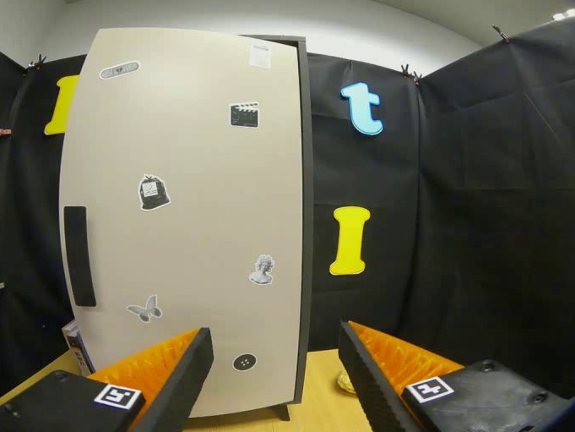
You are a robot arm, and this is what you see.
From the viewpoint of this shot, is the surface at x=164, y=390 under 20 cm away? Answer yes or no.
Yes

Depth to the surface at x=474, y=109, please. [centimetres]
68.2 cm

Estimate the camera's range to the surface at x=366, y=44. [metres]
0.982 m

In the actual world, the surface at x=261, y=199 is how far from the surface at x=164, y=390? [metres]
0.279 m

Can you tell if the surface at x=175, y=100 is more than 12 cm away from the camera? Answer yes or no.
Yes

